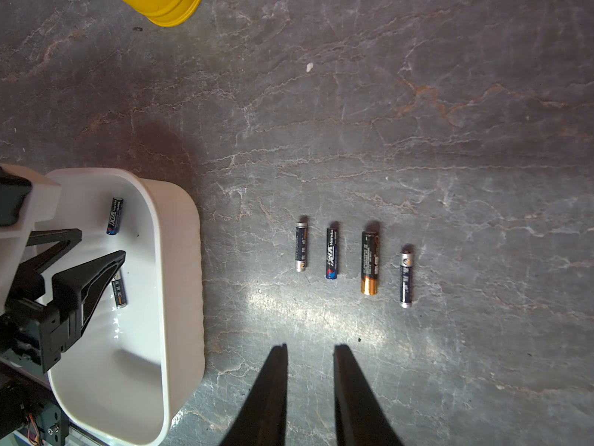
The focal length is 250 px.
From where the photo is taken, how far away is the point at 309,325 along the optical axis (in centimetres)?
24.3

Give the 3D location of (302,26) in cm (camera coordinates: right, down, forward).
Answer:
(0.5, -15.8, 21.4)

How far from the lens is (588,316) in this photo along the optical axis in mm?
169

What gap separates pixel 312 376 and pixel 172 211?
0.197 meters

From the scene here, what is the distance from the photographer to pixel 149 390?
30.0 cm

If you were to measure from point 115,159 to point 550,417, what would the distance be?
1.549 ft

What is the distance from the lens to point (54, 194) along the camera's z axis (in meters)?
0.182

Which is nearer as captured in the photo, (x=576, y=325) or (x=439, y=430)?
(x=576, y=325)

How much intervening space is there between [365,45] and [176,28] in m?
0.194

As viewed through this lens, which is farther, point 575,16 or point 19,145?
point 19,145

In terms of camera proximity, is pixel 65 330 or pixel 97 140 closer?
pixel 65 330

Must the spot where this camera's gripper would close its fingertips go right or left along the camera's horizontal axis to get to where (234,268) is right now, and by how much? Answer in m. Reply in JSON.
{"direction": "left", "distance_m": 0.069}

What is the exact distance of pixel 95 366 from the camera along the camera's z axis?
309 mm

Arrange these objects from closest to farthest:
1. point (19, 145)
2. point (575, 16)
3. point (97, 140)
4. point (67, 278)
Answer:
point (575, 16) < point (67, 278) < point (97, 140) < point (19, 145)

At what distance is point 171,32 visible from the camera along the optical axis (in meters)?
0.259

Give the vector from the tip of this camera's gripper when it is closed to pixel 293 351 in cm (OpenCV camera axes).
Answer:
(-0.8, 7.0, 15.6)

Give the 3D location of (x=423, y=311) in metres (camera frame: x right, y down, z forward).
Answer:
(0.106, 0.069, 0.207)

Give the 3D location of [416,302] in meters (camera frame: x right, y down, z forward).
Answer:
(0.101, 0.062, 0.208)

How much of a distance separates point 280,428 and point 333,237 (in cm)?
15.0

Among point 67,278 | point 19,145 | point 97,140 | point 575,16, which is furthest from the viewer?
point 19,145

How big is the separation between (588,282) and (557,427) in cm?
10.6

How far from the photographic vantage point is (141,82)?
27.9cm

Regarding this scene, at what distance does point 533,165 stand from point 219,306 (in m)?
0.299

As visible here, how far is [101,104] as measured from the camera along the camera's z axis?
0.991ft

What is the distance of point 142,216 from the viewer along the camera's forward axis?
0.967ft

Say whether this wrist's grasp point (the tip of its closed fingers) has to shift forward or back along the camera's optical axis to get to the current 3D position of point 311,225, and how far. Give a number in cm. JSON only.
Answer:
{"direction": "forward", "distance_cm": 13.6}

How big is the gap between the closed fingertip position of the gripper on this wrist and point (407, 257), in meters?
0.135
